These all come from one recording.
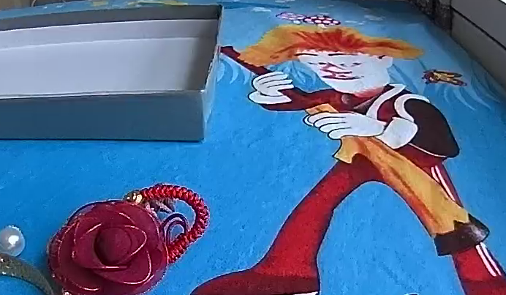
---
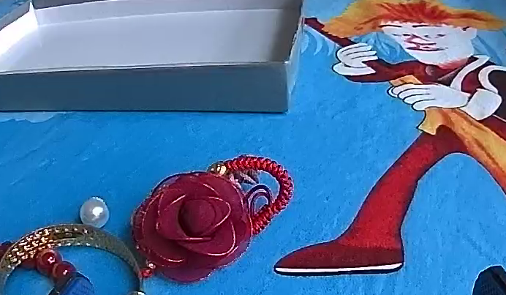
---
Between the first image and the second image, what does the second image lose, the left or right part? right
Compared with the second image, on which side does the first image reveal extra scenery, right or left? right
